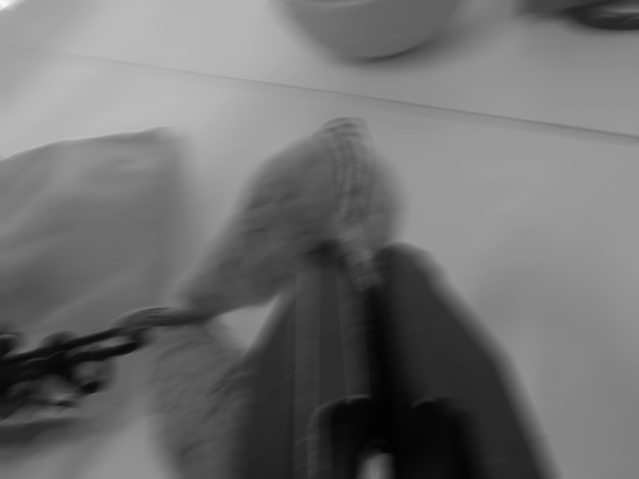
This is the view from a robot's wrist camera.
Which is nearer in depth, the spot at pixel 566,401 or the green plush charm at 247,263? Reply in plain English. Should be the green plush charm at 247,263.
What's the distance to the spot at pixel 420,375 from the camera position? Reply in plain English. It's 6.2 cm away.
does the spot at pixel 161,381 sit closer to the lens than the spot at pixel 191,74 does yes
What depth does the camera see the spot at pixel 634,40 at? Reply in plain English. About 26.8 cm.
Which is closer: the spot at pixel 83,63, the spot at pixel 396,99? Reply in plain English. The spot at pixel 396,99 is closer to the camera.
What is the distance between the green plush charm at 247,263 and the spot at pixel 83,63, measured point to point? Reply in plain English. It comes to 45.4 cm.
